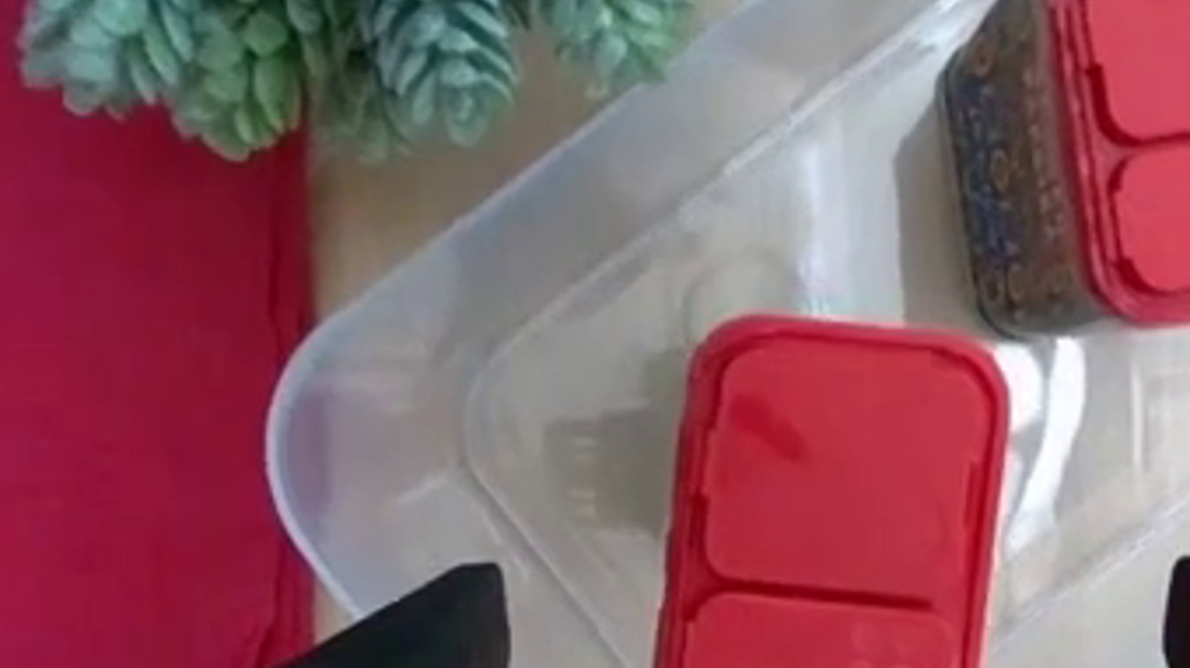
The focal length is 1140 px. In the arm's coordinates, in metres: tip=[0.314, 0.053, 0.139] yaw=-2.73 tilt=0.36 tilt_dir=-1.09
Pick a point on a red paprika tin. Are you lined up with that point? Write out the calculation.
Red paprika tin: pixel (848, 417)
Where the gripper would land: (814, 538)
Gap right in the image ≈ 0.005 m
Gap up in the image ≈ 0.017 m
Image right, in the arm's axes = (cos(yaw), sin(yaw)) = (cos(-2.73), sin(-2.73)) = (-0.916, -0.400)
Image up, in the arm's axes = (-sin(yaw), cos(yaw)) = (0.400, -0.916)
Move = gap right × image right + gap up × image up = 0.005 × (-0.916, -0.400) + 0.017 × (0.400, -0.916) = (0.002, -0.018) m
Goal = tip + move = (0.314, 0.053) + (0.002, -0.018) = (0.316, 0.035) m
Length of the move = √(0.002² + (-0.018)²) = 0.018 m
Lined up (within 0.02 m)? 0.018 < 0.02, so yes
